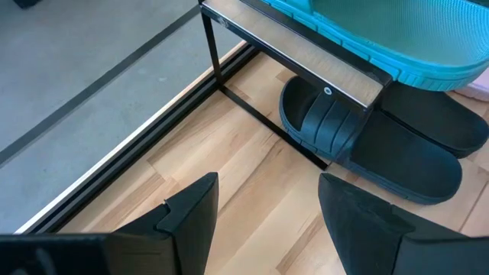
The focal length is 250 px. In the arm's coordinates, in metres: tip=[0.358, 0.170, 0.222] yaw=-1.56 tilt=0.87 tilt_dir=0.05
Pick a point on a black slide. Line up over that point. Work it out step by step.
Black slide: at (425, 110)
Spot straight below the gripper: (262, 246)
Gap right in the picture ~ 0.227 m
Gap up in the picture ~ 0.166 m
Picture right, in the arm's axes = (cos(yaw), sin(yaw)) = (cos(-1.56), sin(-1.56)) = (0.011, -1.000)
Picture up, in the arm's axes = (-sin(yaw), cos(yaw)) = (1.000, 0.011)
Move = gap right * picture right + gap up * picture up = 0.227 * (0.011, -1.000) + 0.166 * (1.000, 0.011) = (0.168, -0.225) m
Goal = tip + move = (0.358, 0.170) + (0.168, -0.225) = (0.526, -0.055) m
Distance to move = sqrt(0.168**2 + (-0.225)**2) = 0.281 m
Lined up before moving (within 0.02 m)? 0.281 >= 0.02, so no
